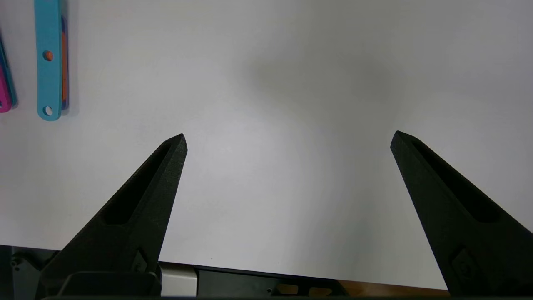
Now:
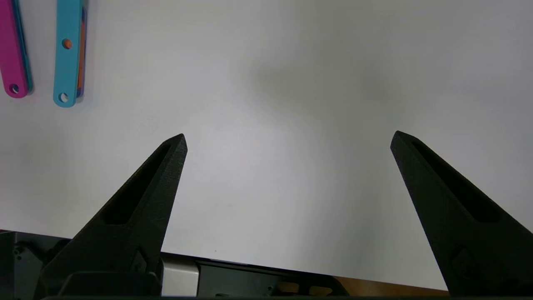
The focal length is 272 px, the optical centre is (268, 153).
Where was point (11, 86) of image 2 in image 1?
out of view
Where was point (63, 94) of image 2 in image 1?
[48, 107]
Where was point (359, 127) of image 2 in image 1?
[352, 129]
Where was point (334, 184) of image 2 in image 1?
[328, 188]
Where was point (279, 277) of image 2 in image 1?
[278, 279]
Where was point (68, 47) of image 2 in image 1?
[50, 59]
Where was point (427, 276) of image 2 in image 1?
[426, 275]
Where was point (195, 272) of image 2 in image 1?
[194, 277]
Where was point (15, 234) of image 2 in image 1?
[11, 247]
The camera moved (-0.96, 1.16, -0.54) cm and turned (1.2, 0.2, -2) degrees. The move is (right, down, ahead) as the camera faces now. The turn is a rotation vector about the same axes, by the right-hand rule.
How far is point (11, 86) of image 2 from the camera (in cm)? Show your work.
Same point in image 1: out of view, so can't triangulate
Estimated depth ≈ 25.9 cm
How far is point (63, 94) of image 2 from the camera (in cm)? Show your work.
Same point in image 1: (48, 107)
Lens distortion: small
Corrected for the turn = (48, 107) rotated by (-1.2, -0.2, 2) degrees = (49, 105)
Disparity in x = 49 − 63 = -14 px
Pixels from centre = 49 − 268 = -219 px
Depth = (focal length × move right − pixels from centre × move ahead) / disparity = (272 × (-0.96) − (-219) × (-0.54)) / (-14) = (-261.12 − 118.26) / (-14) = -379.38 / (-14) = 27.1 cm
